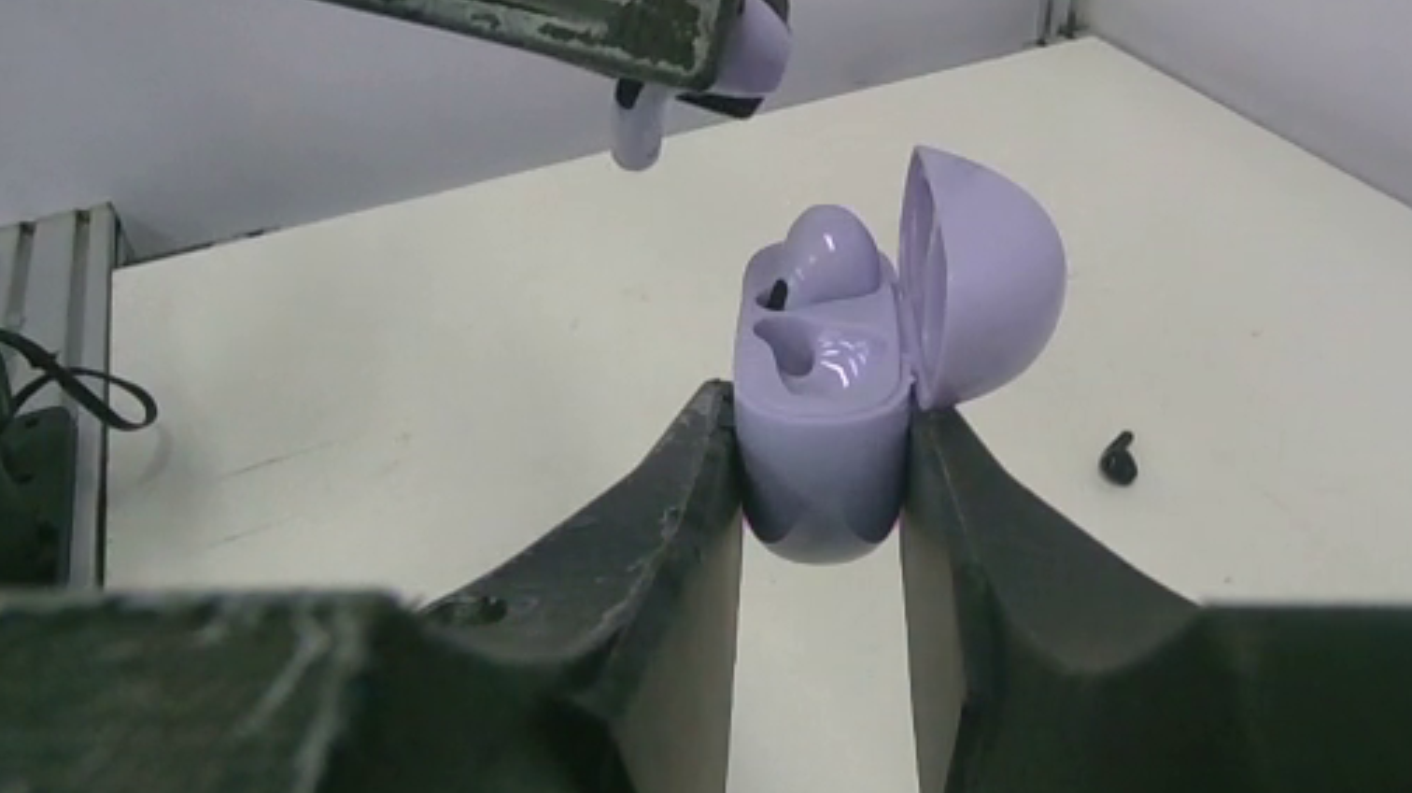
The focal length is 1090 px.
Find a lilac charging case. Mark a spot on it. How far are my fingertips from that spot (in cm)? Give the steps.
Where the fingertips would meet: at (825, 408), depth ≈ 14.9 cm
Lilac charging case: at (867, 343), depth ≈ 12.5 cm
Ahead = object depth − fingertip depth = 12.5 − 14.9 = -2.4 cm
Right of the fingertips ≈ 0.5 cm
Down from the fingertips ≈ -1.0 cm
Straight-line distance = √(ahead² + right² + down²) = √((-2.4)² + 0.5² + (-1.0)²) = 2.6 cm
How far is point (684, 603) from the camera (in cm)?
8.2
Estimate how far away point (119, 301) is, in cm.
59.2
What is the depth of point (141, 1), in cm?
63.2
